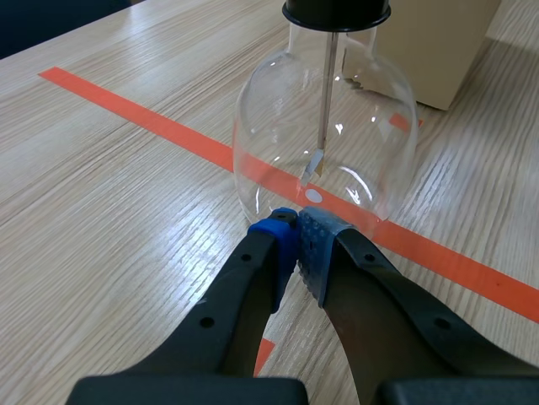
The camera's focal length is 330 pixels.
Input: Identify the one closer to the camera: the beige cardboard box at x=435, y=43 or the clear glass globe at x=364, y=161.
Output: Pretty sure it's the clear glass globe.
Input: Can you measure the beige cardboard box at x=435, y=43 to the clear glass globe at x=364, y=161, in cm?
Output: My estimate is 15.5 cm.
